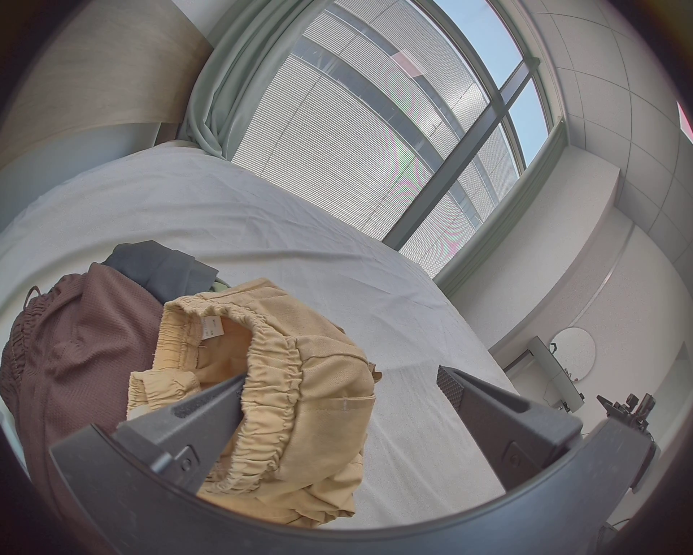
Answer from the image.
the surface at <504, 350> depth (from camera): 1884 millimeters.
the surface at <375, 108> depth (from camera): 862 millimeters.
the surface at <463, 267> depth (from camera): 1778 millimeters.
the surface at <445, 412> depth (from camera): 338 millimeters.
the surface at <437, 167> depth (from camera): 1241 millimeters.
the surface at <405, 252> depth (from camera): 1593 millimeters.
